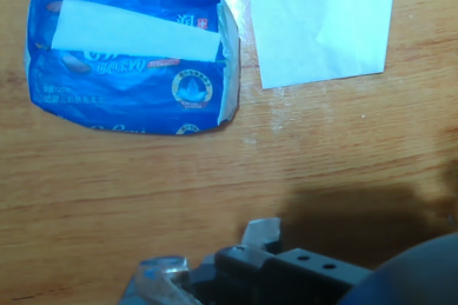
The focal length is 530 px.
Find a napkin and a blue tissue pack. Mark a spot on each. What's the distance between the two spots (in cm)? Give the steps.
Napkin: at (323, 2), depth ≈ 42.3 cm
Blue tissue pack: at (132, 61), depth ≈ 38.5 cm
Gap in the image plane ≈ 14.9 cm
Depth gap = 42.3 − 38.5 = 3.8 cm
Straight-line distance = √(gap in the image plane² + depth gap²) = √(14.9² + 3.8²) = 15.4 cm
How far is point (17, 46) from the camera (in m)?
0.426
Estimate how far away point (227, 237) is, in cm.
43.1
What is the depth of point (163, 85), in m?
0.389
